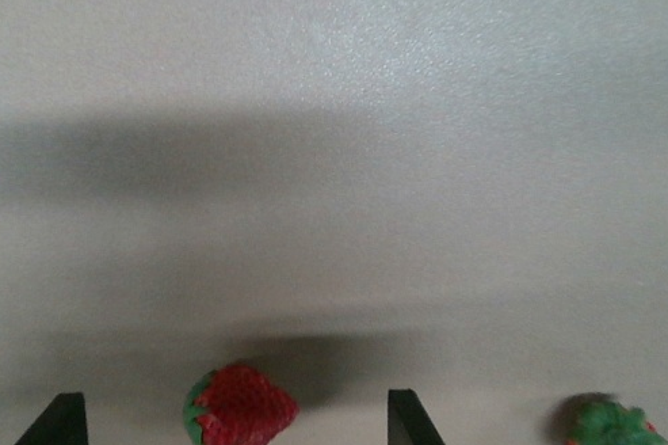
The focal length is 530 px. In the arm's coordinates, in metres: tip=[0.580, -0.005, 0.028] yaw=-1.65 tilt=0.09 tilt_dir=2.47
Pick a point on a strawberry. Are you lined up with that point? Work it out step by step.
Strawberry: at (235, 411)
Going straight down, the gripper lands at: (244, 374)
Error right in the picture ≈ -0.002 m
Error up in the picture ≈ -0.009 m
Picture right, in the arm's axes = (cos(yaw), sin(yaw)) = (cos(-1.65), sin(-1.65)) = (-0.079, -0.997)
Picture up, in the arm's axes = (-sin(yaw), cos(yaw)) = (0.997, -0.079)
Move = error right × picture right + error up × picture up = -0.002 × (-0.079, -0.997) + (-0.009) × (0.997, -0.079) = (-0.009, 0.003) m
New position = tip + move = (0.580, -0.005) + (-0.009, 0.003) = (0.571, -0.002) m
Length of the move = √((-0.009)² + 0.003²) = 0.009 m
Lined up (within 0.02 m)? 0.009 < 0.02, so yes
